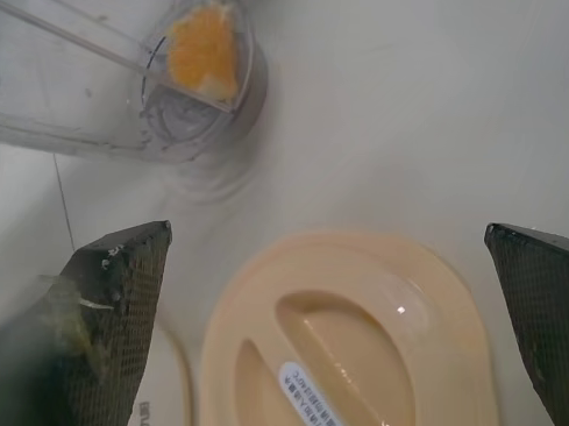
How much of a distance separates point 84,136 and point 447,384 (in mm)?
158

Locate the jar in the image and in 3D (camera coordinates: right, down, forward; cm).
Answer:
(87, 62), at (-6.6, -5.0, 15.1)

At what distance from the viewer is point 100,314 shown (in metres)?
0.06

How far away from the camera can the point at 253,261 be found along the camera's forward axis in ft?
0.68

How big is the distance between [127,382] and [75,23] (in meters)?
0.12

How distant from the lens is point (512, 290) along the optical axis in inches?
3.51

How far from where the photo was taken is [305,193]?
21.5 cm

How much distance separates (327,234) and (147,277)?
0.12 m

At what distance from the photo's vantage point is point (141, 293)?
78 millimetres

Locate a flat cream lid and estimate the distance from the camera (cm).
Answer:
(342, 375), 17.2 cm

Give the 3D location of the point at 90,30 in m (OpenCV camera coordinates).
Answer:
(-0.064, -0.060, 0.148)

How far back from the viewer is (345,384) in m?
0.17

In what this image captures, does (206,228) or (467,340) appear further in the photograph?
(206,228)

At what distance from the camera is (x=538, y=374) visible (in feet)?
0.27

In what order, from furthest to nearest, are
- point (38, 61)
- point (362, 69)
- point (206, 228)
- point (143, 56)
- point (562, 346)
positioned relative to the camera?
point (206, 228) > point (362, 69) > point (143, 56) > point (38, 61) > point (562, 346)

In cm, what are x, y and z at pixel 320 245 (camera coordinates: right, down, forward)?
(1.4, 1.3, 18.7)

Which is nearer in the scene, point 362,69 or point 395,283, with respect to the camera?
point 395,283

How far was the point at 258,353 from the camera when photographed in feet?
0.64

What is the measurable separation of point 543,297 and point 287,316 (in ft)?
0.39
